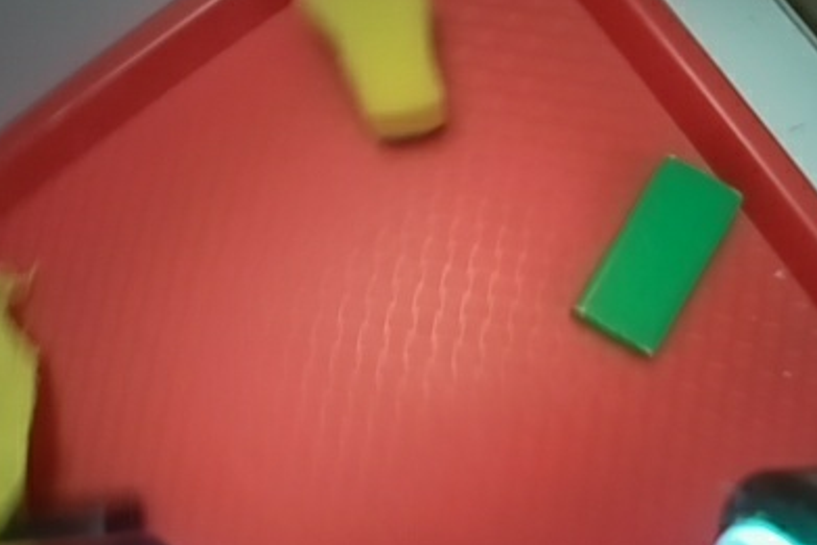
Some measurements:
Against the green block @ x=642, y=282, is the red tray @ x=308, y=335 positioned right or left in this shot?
left
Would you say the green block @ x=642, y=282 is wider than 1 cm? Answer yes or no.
yes
